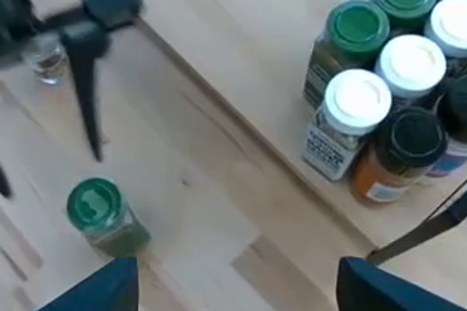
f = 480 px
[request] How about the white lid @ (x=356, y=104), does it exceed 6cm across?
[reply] No.
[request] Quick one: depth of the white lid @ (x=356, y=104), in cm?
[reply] Approximately 32.9cm.
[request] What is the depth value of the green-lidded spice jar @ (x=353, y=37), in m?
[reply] Approximately 0.345m.
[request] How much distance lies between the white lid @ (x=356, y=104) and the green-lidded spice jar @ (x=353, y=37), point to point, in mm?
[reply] Approximately 54mm.
